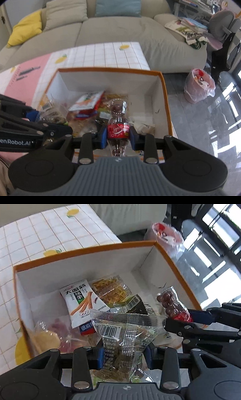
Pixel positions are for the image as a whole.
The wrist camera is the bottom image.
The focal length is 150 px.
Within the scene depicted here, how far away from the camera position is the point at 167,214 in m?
1.124

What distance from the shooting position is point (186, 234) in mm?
1641

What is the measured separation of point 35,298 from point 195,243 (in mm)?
2054

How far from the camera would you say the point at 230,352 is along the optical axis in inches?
3.53

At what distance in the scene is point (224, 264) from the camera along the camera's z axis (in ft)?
5.445

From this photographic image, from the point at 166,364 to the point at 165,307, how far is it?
0.406 ft

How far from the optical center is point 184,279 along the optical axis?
11.27 inches

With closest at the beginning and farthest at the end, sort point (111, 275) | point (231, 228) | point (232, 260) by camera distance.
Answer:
point (111, 275)
point (231, 228)
point (232, 260)

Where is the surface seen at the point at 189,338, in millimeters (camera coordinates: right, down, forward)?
(68, 36, 136)

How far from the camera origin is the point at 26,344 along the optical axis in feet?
0.493

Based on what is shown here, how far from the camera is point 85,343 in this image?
21.6 centimetres

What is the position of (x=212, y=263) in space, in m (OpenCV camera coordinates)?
(1.207, -0.512, 1.700)

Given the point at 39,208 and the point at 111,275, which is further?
the point at 39,208

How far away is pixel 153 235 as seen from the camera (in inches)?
32.84

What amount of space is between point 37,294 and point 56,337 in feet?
0.468

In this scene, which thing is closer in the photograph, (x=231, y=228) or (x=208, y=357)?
(x=208, y=357)

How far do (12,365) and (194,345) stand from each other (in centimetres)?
30.4

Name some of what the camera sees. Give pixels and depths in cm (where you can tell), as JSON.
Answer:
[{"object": "orange-rimmed white box", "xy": [85, 253], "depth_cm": 25.1}, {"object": "clear snack packet", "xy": [126, 332]}, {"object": "bottle", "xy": [173, 305], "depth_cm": 18.6}, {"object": "checked lemon cloth", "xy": [34, 230], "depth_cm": 37.6}]
